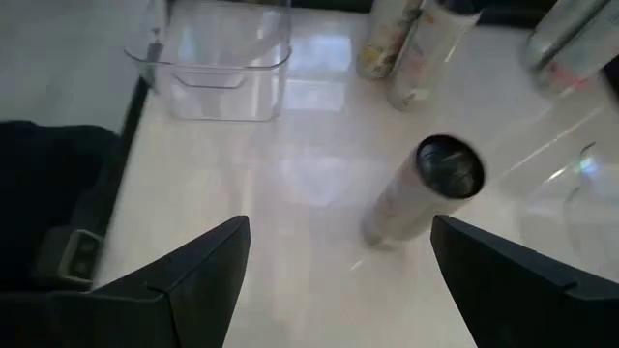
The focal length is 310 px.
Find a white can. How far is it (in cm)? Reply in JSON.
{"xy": [441, 25], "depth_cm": 32.8}
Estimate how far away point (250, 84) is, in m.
0.341
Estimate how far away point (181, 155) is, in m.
0.382
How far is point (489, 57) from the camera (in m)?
0.524
